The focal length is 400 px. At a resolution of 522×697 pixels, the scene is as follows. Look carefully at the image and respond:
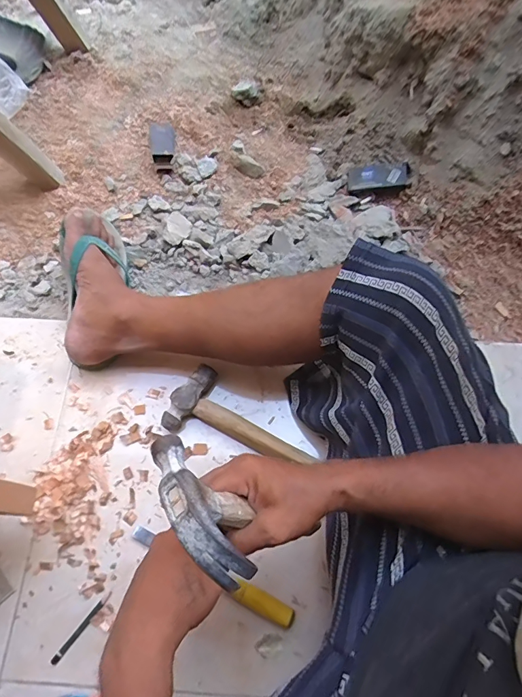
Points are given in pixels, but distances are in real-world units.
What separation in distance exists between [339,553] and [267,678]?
0.645 ft

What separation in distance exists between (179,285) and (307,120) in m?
0.473

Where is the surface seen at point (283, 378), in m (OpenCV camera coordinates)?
(0.035, 0.047, 0.641)

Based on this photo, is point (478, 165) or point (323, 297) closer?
point (323, 297)

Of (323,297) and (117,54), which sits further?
(117,54)

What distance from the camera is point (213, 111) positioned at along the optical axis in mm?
894

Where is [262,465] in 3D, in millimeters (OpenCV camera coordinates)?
(1, 108, 373)

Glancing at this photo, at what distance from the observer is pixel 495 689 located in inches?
10.01

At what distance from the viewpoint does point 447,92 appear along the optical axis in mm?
685

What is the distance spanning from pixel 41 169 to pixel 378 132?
64.0 centimetres

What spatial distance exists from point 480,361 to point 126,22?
1.198 m

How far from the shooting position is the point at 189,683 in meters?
0.510

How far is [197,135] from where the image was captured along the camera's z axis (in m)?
0.855

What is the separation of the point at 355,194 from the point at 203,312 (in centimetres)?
42.5

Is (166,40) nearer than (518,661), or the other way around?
(518,661)

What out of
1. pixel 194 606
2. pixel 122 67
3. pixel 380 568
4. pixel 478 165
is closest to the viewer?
pixel 194 606

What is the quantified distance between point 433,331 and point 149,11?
1.171 metres

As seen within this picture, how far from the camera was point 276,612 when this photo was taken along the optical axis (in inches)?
20.55

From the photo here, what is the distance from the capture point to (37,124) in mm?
877

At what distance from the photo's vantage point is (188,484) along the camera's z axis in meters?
0.311

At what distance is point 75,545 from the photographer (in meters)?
0.563

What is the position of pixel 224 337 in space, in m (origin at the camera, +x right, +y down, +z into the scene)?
(-0.050, -0.015, 0.552)

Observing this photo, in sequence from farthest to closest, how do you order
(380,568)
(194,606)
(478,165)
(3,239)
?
(3,239)
(478,165)
(380,568)
(194,606)
